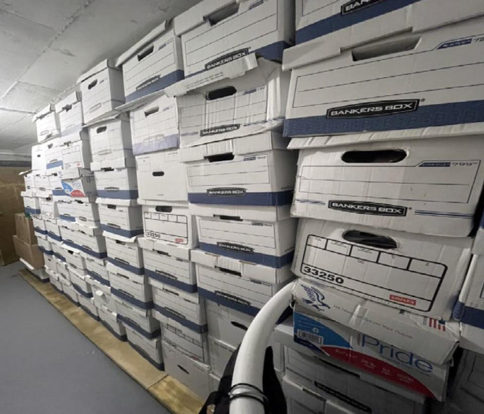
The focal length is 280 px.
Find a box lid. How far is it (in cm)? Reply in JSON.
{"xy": [236, 146], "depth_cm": 71.6}
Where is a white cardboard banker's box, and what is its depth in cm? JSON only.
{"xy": [384, 265], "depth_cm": 54.8}
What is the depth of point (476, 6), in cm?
42.2
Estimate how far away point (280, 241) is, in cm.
71.2
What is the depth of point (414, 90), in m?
0.49
